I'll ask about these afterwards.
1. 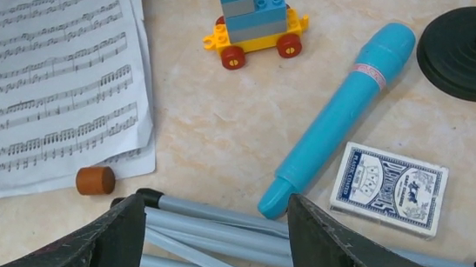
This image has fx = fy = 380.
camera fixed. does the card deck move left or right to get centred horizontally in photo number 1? Left.
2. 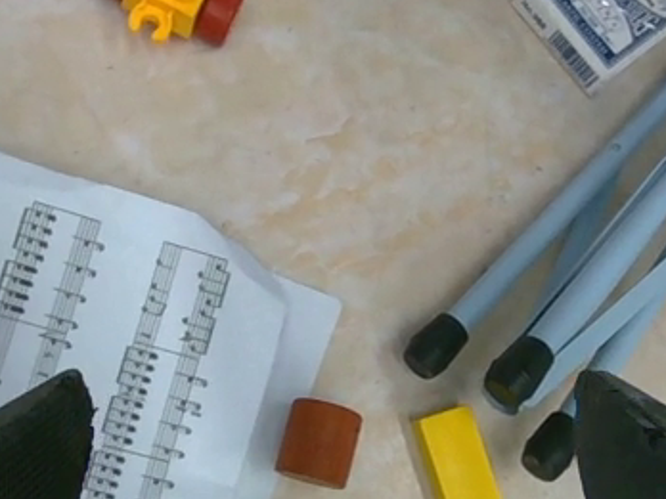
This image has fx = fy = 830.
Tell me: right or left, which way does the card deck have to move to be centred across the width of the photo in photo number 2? Left.
